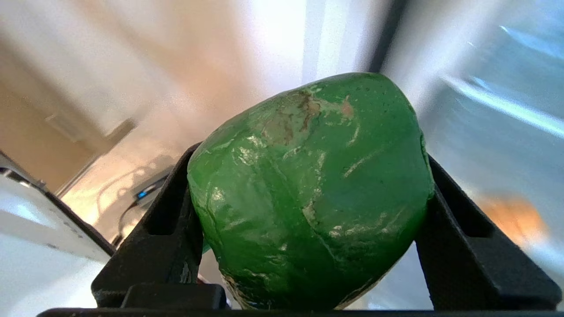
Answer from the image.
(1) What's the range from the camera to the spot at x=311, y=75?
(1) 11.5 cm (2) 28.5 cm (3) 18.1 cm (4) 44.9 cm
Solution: (4) 44.9 cm
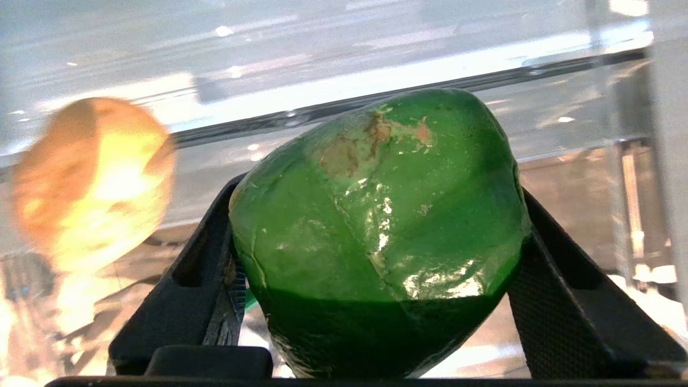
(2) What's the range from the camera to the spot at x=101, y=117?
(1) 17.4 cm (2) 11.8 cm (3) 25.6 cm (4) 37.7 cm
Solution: (1) 17.4 cm
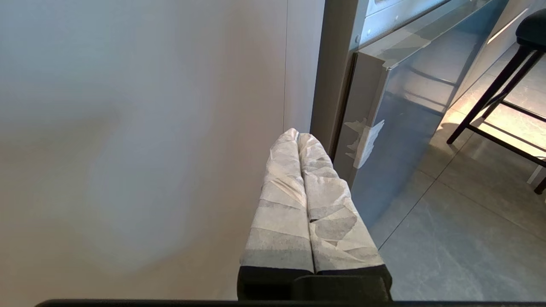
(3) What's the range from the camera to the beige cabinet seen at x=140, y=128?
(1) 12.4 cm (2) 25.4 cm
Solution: (2) 25.4 cm
